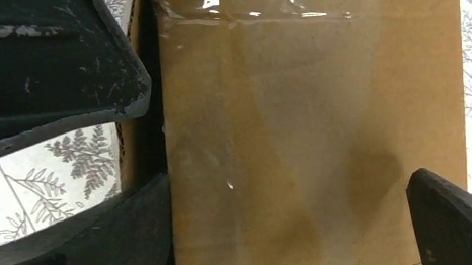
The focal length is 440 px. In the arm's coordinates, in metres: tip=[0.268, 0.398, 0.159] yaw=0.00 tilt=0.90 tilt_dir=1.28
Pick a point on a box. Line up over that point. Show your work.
Box: at (314, 99)
Spot straight below the gripper: (293, 179)
Error right in the image ≈ 0.007 m
Error up in the image ≈ 0.027 m
Image right, in the arm's axes = (cos(yaw), sin(yaw)) = (cos(0.00), sin(0.00)) = (1.000, 0.000)
Image up, in the arm's axes = (-sin(yaw), cos(yaw)) = (0.000, 1.000)
Move = error right × image right + error up × image up = 0.007 × (1.000, 0.000) + 0.027 × (0.000, 1.000) = (0.007, 0.027) m
Goal = tip + move = (0.268, 0.398) + (0.007, 0.027) = (0.275, 0.425) m
Distance to move = √(0.007² + 0.027²) = 0.028 m
Lined up before the move (within 0.02 m)? 0.028 ≥ 0.02, so no
